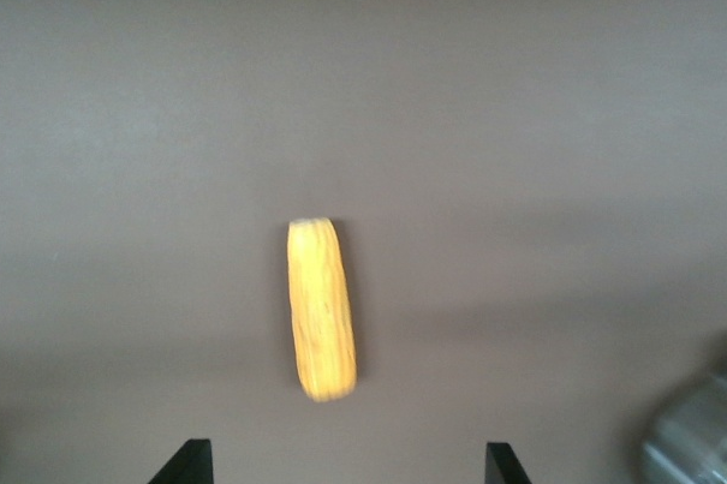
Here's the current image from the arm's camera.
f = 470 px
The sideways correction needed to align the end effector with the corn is 4cm left.
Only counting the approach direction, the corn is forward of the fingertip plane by 22cm.
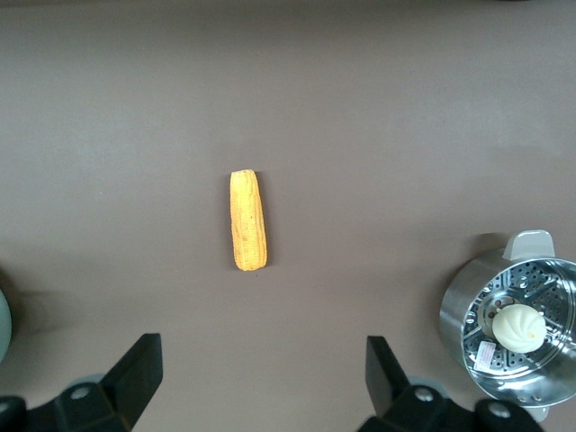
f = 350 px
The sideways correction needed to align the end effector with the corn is 5cm left.
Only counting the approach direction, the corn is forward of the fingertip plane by 37cm.
